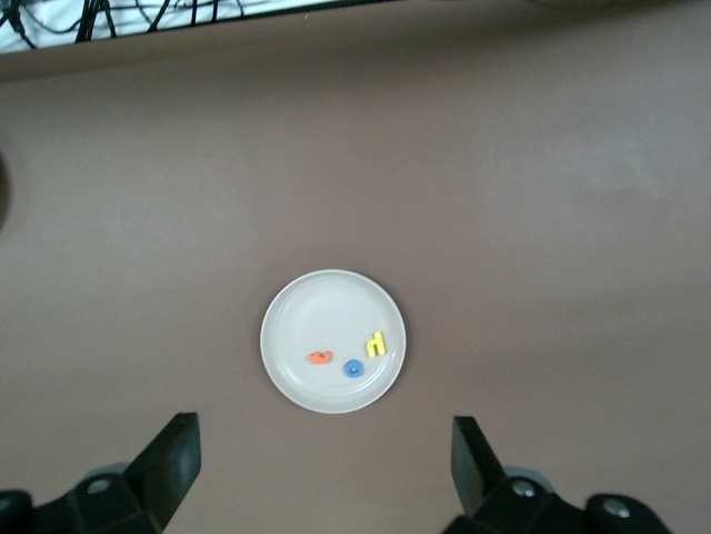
(1) What forward distance along the approach axis separates the fingertips from the plate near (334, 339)?
Solution: About 43.4 centimetres
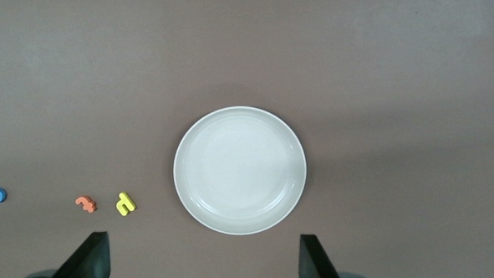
(2) What forward distance along the approach axis separates the fingertips from the plate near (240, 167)?
Solution: About 33.4 centimetres
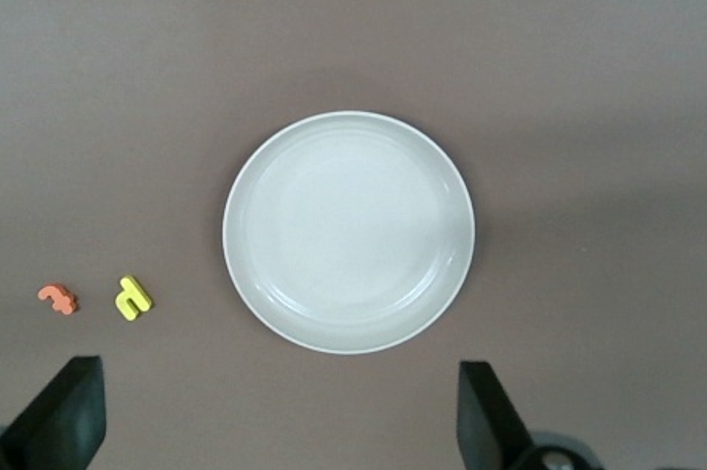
(3) What forward distance along the approach axis separates the fingertips from the plate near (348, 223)?
Solution: About 32.6 centimetres
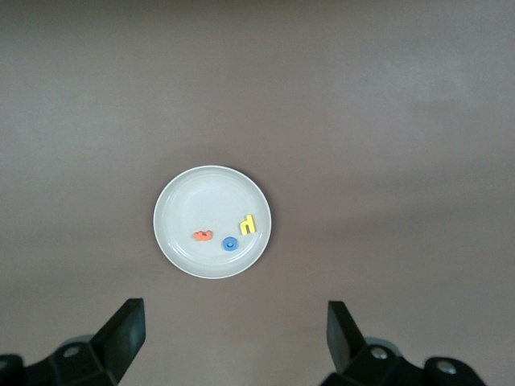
(4) What forward distance along the approach axis separates the fingertips from the plate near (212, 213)?
Solution: About 38.1 centimetres
